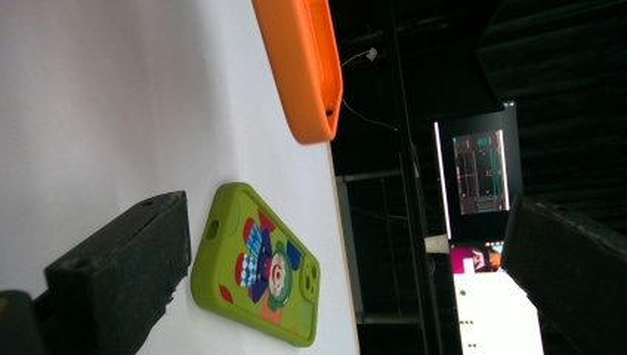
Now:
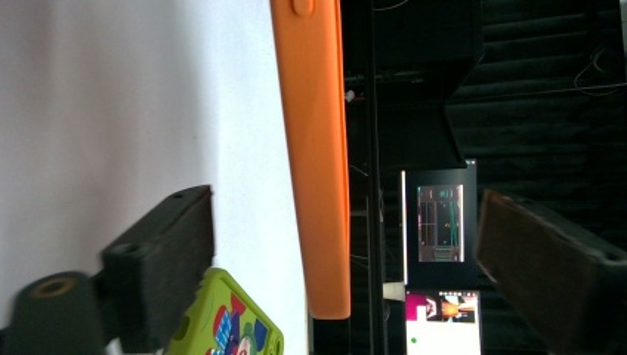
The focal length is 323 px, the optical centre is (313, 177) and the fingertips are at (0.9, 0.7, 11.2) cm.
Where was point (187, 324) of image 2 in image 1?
[216, 226]
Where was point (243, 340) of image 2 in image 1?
[276, 255]
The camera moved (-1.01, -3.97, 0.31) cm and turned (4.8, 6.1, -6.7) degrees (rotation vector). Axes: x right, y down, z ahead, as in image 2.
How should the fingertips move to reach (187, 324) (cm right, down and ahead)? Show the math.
In image 1: (216, 226)
Lens distortion: small
Corrected for the turn = (216, 226) rotated by (-4.8, -6.1, 6.7) degrees = (168, 242)
Disparity in y = 242 - 324 = -82 px
Pixels from centre = 242 - 177 = 65 px
Depth = (focal length * move down - pixels from centre * move ahead) / disparity = (323 * (-3.97) - 65 * 0.31) / (-82) = (-1282.31 - 20.15) / (-82) = -1302.46 / (-82) = 15.9 cm
Right of the camera = (x - centre x) * depth / focal length = (187 - 313) * 15.9 / 323 = -6.2 cm
Down from the camera = (y - centre y) * depth / focal length = (324 - 177) * 15.9 / 323 = 7.2 cm
Offset = (right, down, depth) - fingertips = (-6.2, 7.2, 15.9) - (0.9, 0.7, 11.2) = (-7.1, 6.5, 4.7) cm
Is that point where the fingertips would close? no
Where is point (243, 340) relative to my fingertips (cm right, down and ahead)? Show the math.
In image 1: (276, 255)
Lens distortion: small
Corrected for the turn = (276, 255) rotated by (-4.8, -6.1, 6.7) degrees = (228, 279)
Disparity in y = 279 - 340 = -61 px
Pixels from centre = 279 - 177 = 102 px
Depth = (focal length * move down - pixels from centre * move ahead) / disparity = (323 * (-3.97) - 102 * 0.31) / (-61) = (-1282.31 - 31.62) / (-61) = -1313.93 / (-61) = 21.5 cm
Right of the camera ~ -4.7 cm
Down from the camera ~ 11.0 cm
Offset = (right, down, depth) - fingertips = (-4.7, 11.0, 21.5) - (0.9, 0.7, 11.2) = (-5.6, 10.3, 10.3) cm
Is that point where the fingertips would close? no
